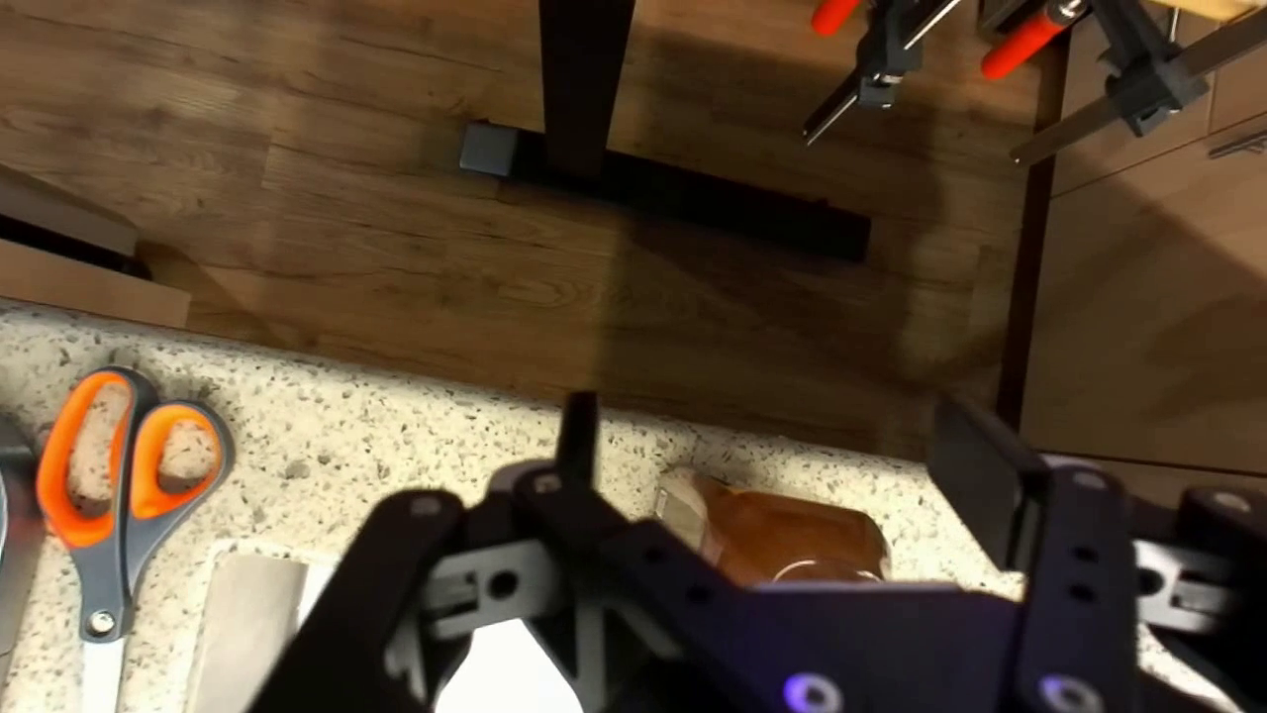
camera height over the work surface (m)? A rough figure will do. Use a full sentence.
The camera is 0.36 m above the work surface.
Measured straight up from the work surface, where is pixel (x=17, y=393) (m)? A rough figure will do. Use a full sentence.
Measured up from the work surface, pixel (x=17, y=393) is at 0.00 m.
